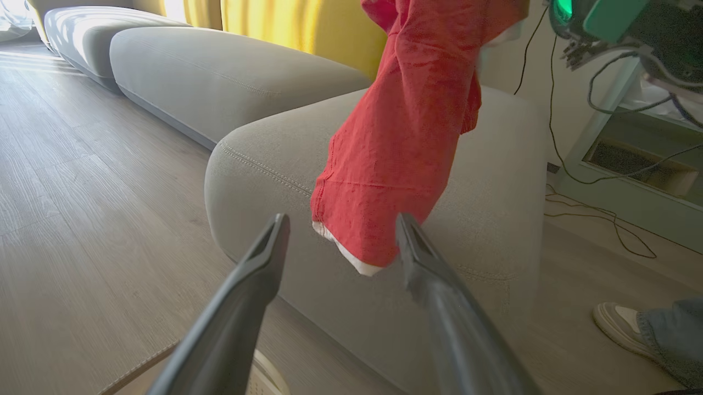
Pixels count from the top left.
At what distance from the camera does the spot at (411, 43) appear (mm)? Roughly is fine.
178 mm.
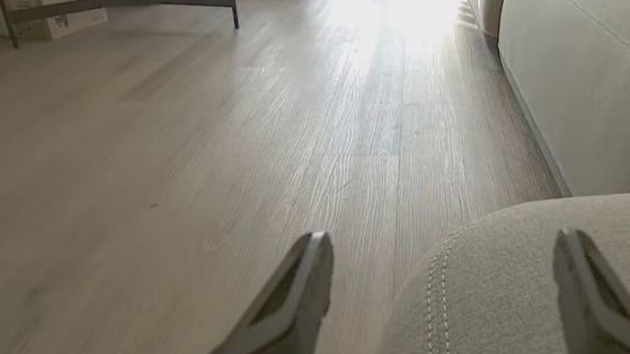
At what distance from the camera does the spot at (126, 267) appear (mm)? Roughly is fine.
926 mm.
